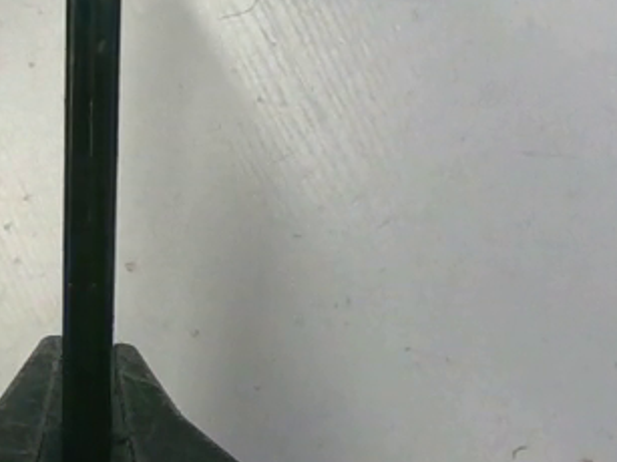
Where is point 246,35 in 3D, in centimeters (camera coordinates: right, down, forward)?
(-2.9, -8.8, 40.0)

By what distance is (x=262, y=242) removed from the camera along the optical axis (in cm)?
40.6

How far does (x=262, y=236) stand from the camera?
406 millimetres

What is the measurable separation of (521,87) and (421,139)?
47 millimetres

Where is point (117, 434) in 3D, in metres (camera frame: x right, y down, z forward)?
(-0.022, 0.024, 0.098)

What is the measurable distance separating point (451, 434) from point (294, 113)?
161mm

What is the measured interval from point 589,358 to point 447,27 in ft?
0.517

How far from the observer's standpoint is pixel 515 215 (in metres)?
0.411

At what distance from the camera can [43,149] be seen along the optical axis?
398mm

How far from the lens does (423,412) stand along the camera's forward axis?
16.33 inches

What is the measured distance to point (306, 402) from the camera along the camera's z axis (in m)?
0.412

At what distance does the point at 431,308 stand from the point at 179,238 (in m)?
0.117

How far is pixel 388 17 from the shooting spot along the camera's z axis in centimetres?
40.3

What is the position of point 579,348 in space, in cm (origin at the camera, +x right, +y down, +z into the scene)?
(11.5, 5.2, 41.6)

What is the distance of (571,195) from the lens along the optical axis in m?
0.412

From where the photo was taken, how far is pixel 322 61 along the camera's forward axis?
15.86 inches

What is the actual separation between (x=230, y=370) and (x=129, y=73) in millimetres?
146

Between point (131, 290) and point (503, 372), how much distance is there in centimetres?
17.0
